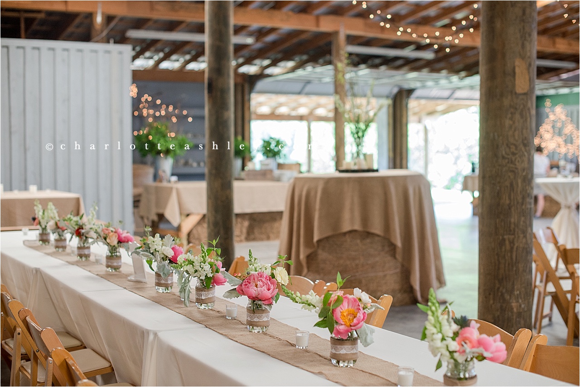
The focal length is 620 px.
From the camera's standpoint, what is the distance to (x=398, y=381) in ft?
5.31

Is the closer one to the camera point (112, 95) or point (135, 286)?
point (135, 286)

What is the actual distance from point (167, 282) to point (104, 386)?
58cm

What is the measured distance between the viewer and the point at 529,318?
130 inches

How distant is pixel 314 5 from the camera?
1045cm

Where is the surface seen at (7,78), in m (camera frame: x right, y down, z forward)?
(-3.52, -1.43, 7.67)

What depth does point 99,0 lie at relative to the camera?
9227 mm

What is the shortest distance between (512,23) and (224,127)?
8.67ft

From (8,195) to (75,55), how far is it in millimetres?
2233

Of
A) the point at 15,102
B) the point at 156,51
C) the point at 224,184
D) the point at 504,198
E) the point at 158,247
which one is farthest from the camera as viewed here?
the point at 156,51

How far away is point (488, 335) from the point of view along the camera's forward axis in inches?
81.9

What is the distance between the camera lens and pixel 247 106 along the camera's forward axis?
1591cm

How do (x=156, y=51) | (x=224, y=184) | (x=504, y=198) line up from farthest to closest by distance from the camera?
(x=156, y=51), (x=224, y=184), (x=504, y=198)

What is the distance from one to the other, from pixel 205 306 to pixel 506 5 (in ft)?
7.03

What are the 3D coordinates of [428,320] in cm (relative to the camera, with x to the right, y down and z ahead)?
(34, 31, 151)

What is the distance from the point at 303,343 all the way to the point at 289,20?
9.31 metres

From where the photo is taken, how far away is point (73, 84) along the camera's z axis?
313 inches

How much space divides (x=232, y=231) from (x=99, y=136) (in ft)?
11.7

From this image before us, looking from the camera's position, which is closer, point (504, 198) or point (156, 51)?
point (504, 198)

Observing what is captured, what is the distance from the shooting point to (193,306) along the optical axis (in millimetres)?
2502

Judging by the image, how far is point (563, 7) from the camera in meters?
5.67

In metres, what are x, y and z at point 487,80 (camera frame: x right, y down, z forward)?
(1.03, -0.59, 3.22)

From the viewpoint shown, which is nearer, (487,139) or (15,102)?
(487,139)
